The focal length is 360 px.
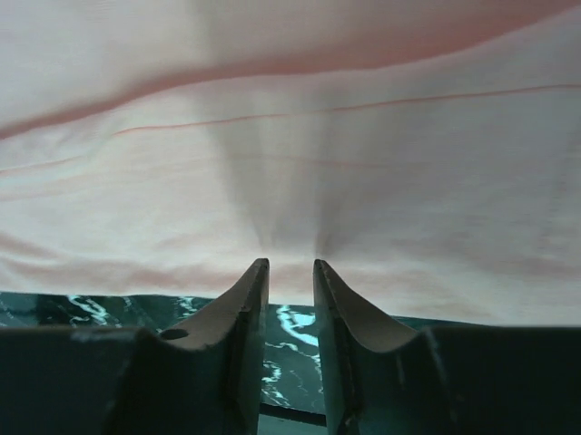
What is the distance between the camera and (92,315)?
0.932 feet

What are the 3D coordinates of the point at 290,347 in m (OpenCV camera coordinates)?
(-0.002, 0.088, 0.246)

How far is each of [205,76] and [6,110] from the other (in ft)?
0.291

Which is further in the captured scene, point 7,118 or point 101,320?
point 101,320

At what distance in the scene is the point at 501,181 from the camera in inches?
4.33

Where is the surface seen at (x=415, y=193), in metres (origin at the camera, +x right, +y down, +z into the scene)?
(0.041, -0.009, 0.120)

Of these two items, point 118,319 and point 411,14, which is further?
point 118,319

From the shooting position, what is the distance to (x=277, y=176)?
129mm

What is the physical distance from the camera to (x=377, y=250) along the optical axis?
0.144m

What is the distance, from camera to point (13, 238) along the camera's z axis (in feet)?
0.668

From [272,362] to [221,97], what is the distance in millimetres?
222

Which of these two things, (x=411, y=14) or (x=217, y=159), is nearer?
(x=411, y=14)

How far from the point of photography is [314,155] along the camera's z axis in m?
0.119

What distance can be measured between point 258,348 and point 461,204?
8.2cm

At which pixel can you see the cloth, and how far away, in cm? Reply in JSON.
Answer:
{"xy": [290, 137], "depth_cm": 11.5}

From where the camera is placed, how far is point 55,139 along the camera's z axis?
141mm

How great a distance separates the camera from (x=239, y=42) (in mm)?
96

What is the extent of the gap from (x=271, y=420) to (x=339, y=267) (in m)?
0.331
